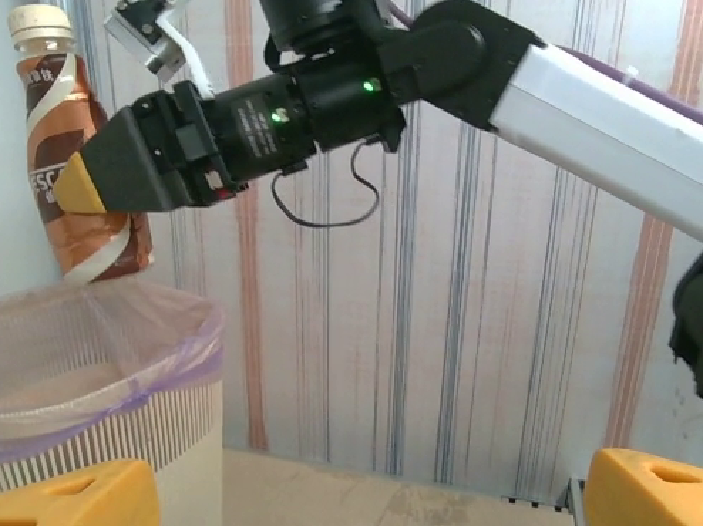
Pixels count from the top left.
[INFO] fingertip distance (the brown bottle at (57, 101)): 0.324 meters.
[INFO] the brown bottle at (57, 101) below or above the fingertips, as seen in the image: Above.
